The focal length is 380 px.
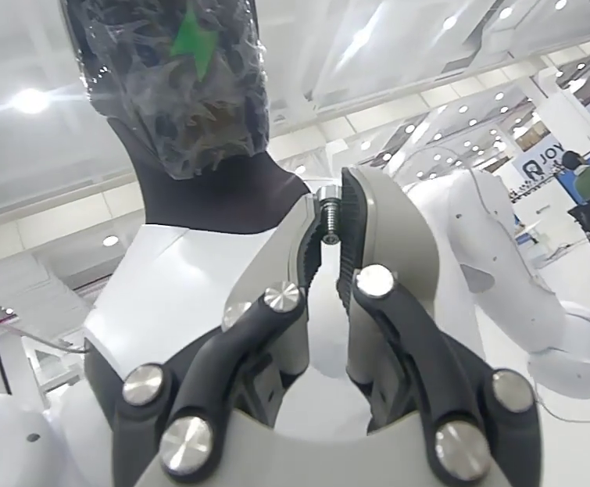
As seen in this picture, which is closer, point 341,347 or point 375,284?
point 375,284

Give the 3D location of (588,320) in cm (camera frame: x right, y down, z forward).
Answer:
(39.2, 10.3, 47.8)

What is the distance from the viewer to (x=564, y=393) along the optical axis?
513mm

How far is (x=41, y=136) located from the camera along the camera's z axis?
3658mm

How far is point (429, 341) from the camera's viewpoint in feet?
0.25

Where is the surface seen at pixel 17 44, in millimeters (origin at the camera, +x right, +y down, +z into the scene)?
(-2265, -1613, 2883)

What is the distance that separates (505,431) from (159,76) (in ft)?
0.97

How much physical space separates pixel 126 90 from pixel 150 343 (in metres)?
0.18

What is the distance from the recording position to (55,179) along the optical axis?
13.851 feet

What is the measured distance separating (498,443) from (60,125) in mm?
4413

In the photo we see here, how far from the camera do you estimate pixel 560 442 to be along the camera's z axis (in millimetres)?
1861

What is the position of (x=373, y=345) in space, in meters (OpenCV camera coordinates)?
(0.019, 0.023, 0.089)

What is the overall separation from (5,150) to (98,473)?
447.3cm

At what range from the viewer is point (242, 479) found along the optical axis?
0.202 ft

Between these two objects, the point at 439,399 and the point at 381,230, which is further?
the point at 381,230

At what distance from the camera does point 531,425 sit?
66mm

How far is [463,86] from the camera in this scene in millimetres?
5579

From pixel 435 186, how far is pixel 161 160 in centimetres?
29.5

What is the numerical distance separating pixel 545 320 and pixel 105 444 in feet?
1.62

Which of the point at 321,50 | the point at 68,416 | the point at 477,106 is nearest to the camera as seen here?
the point at 68,416

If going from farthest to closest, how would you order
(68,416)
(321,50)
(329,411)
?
(321,50) > (68,416) > (329,411)

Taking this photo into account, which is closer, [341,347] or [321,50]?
[341,347]

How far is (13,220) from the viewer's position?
4.17m
